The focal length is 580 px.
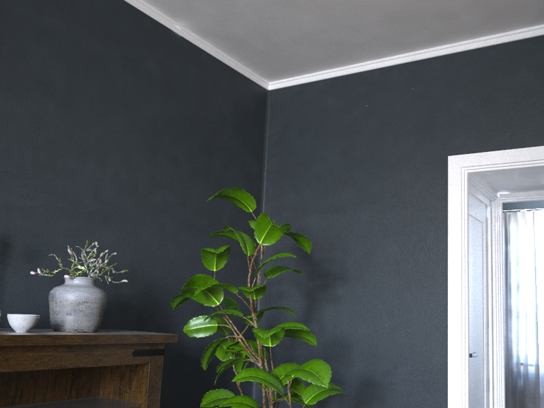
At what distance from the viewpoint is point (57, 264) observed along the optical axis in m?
2.75

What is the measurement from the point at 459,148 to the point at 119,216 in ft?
6.67

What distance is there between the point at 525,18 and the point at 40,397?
3.20 meters

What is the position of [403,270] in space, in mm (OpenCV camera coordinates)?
(811, 412, 3562)

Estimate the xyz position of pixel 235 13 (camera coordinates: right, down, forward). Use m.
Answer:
(-0.21, -1.11, 3.41)

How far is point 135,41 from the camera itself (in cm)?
328

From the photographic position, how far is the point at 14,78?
264cm

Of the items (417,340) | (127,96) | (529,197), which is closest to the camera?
(127,96)

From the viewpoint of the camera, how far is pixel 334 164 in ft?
13.0

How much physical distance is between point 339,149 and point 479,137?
3.05 feet

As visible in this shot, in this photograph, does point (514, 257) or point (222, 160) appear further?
point (514, 257)

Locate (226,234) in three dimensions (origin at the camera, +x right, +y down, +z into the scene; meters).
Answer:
(-0.23, 0.15, 2.94)

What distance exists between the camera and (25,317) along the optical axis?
2.18 meters

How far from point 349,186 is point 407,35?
1011mm

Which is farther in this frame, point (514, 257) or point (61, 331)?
point (514, 257)

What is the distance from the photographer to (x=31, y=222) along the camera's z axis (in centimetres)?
265

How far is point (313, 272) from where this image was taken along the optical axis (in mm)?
3903

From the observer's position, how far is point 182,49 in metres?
3.61

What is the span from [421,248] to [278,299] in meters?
1.07

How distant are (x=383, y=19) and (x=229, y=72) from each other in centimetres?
113

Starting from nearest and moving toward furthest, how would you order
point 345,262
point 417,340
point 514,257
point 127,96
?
point 127,96 < point 417,340 < point 345,262 < point 514,257

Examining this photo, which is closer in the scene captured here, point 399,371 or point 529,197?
point 399,371

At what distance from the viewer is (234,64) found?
13.3 ft
